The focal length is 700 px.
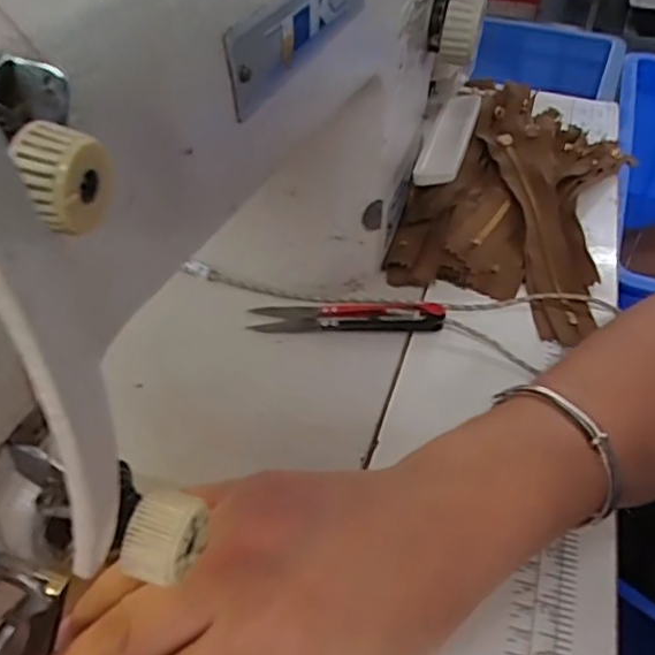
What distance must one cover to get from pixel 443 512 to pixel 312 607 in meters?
0.055

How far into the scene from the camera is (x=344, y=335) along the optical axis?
1.262 ft

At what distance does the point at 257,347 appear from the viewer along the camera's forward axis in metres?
0.380

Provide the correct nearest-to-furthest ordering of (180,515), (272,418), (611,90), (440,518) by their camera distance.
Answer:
(180,515) < (440,518) < (272,418) < (611,90)

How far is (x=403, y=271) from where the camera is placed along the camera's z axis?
0.415 m

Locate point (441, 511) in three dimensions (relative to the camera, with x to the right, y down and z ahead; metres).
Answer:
(0.038, 0.062, 0.237)

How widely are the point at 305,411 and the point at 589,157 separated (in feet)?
1.043

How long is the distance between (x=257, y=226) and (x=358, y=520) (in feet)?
0.666

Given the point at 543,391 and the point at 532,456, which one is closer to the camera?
the point at 532,456

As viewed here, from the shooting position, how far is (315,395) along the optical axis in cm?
35.8

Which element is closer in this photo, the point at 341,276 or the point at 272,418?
the point at 272,418

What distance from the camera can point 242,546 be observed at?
220 millimetres

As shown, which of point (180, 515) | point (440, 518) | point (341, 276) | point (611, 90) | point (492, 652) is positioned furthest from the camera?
point (611, 90)

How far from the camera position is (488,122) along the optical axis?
1.692 feet

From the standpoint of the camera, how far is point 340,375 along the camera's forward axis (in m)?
0.365

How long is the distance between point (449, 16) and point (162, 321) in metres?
0.225

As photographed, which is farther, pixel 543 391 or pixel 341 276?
pixel 341 276

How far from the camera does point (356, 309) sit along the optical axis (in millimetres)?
396

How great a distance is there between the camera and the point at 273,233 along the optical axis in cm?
38.6

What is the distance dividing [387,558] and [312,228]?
0.202m

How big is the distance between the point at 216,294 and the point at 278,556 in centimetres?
21.9

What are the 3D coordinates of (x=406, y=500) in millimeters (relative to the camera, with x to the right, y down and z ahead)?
(27, 59, 240)

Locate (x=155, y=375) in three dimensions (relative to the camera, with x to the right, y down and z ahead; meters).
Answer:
(-0.087, 0.024, 0.358)
